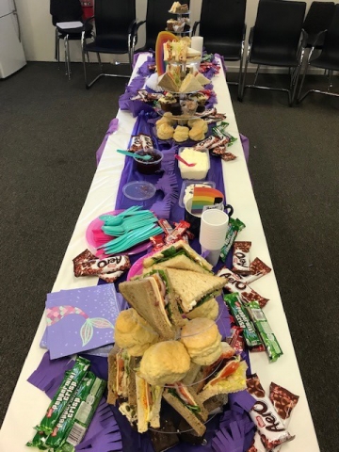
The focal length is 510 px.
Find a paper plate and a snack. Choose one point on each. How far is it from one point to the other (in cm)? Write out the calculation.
Paper plate: pixel (99, 225), depth ≈ 121.1 cm
Snack: pixel (63, 395), depth ≈ 88.8 cm
Offset in the image plane ≈ 29.8 cm
Depth offset = 121.1 - 88.8 = 32.3 cm
Straight-line distance = √(offset in the image plane² + depth offset²) = √(29.8² + 32.3²) = 43.9 cm
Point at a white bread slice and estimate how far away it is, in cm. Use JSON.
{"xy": [189, 251], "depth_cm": 87.6}
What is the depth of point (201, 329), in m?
0.789
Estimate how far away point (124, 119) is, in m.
1.739
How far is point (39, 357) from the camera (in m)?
0.957
